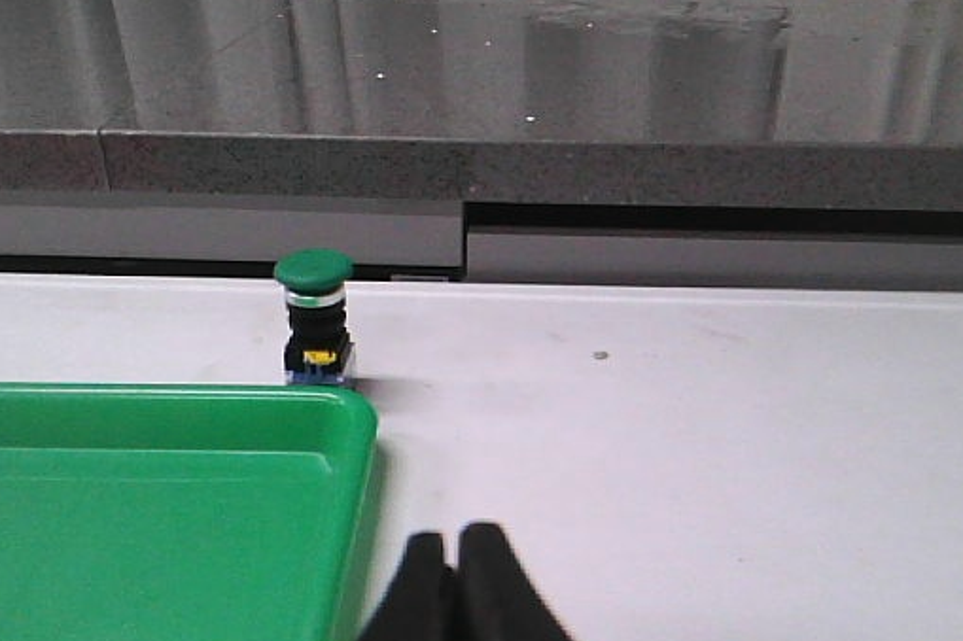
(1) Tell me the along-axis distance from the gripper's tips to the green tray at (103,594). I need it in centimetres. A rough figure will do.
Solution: ~21 centimeters.
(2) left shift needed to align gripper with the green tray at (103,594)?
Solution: Yep.
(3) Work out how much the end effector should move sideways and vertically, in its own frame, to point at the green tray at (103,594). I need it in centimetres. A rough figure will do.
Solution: 14 centimeters to the left / 15 centimeters down.
